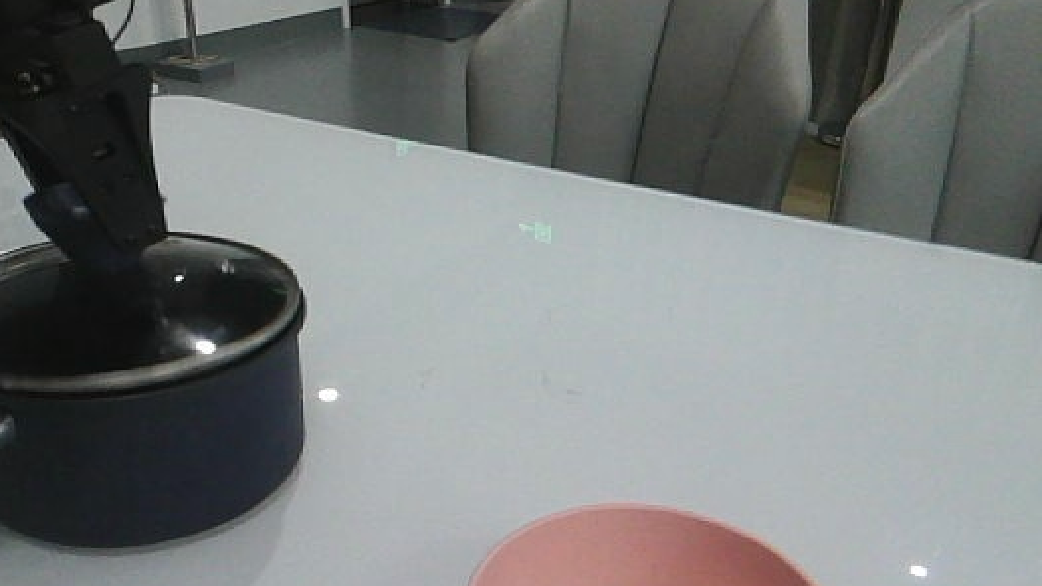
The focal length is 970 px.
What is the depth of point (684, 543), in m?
0.403
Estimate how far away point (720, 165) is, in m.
1.320
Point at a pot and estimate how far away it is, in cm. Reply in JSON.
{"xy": [119, 410], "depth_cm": 40.6}
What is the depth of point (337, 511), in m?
0.486
